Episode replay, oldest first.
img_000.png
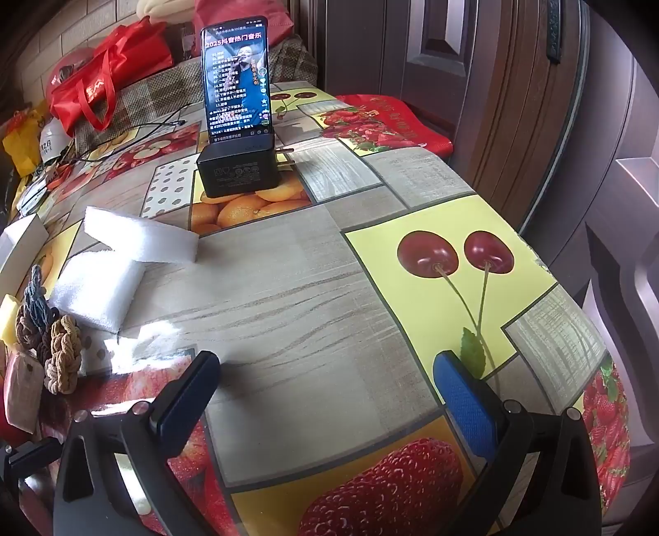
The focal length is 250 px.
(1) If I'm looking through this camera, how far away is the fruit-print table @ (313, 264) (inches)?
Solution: 5.8 inches
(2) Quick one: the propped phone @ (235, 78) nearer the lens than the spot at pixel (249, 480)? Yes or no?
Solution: No
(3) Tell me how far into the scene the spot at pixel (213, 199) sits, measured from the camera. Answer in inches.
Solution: 7.7 inches
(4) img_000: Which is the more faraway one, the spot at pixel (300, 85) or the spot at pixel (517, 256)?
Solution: The spot at pixel (300, 85)
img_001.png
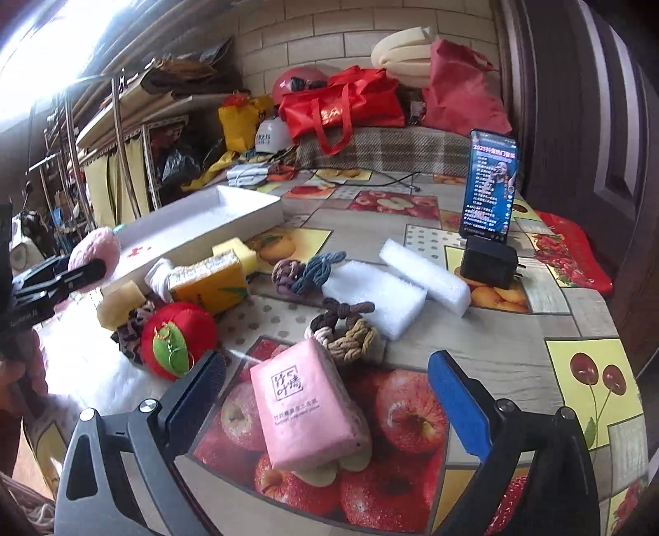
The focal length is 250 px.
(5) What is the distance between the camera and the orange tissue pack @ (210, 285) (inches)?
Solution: 8.3 inches
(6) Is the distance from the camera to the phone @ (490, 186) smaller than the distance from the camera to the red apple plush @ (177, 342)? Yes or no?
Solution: No
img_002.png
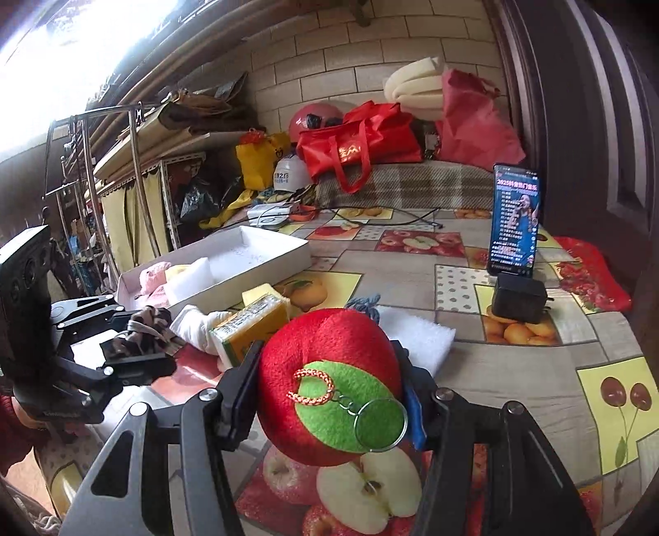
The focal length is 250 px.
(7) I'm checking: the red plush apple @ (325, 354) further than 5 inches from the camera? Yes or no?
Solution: No
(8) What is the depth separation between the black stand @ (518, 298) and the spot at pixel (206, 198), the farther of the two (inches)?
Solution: 32.3 inches
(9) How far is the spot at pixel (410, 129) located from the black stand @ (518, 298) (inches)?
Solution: 26.9 inches
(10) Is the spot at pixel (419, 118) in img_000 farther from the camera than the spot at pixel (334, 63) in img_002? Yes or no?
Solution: No
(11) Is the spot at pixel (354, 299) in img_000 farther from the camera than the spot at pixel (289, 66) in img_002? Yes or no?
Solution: No
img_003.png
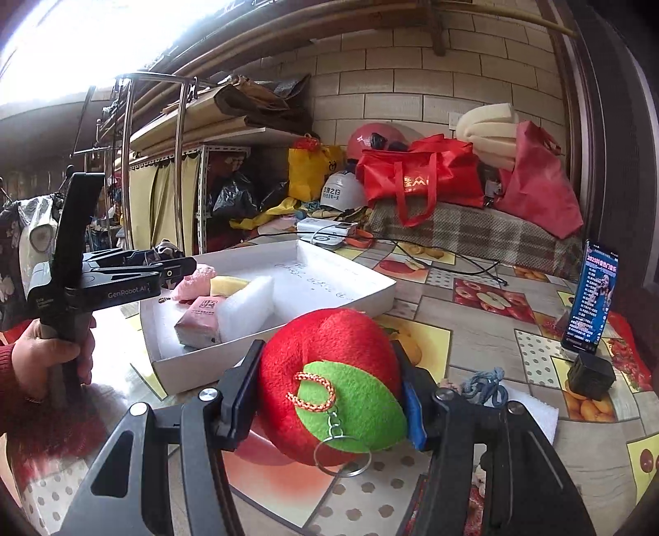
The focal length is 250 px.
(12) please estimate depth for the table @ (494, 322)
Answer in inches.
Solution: 12.4 inches
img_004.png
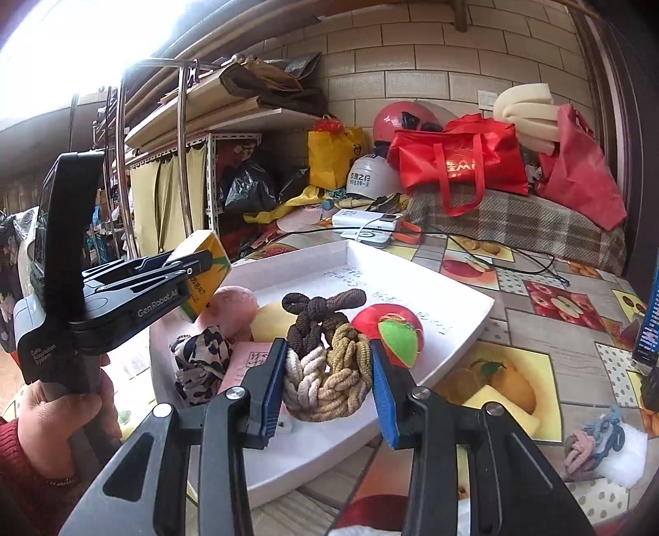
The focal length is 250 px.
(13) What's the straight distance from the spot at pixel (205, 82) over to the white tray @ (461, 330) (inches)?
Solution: 35.1 inches
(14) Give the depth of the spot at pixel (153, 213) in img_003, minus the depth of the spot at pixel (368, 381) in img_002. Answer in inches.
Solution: 46.6 inches
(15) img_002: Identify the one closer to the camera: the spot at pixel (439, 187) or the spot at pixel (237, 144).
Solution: The spot at pixel (439, 187)
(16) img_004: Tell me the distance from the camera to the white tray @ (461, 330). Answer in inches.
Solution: 9.8 inches
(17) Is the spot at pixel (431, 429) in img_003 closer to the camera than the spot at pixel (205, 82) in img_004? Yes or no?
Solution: Yes
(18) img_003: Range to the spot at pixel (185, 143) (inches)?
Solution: 36.8 inches
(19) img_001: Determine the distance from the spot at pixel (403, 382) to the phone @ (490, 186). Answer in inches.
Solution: 11.3 inches
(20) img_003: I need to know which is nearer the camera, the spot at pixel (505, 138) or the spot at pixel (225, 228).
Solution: The spot at pixel (505, 138)
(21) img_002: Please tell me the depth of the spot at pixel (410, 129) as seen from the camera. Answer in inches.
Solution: 26.7 inches
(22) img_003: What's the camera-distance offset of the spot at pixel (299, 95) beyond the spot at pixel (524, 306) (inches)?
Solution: 27.9 inches
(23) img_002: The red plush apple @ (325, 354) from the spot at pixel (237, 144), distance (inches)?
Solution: 57.0 inches
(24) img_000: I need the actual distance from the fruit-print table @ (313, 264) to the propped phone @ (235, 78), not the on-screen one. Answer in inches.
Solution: 8.9 inches
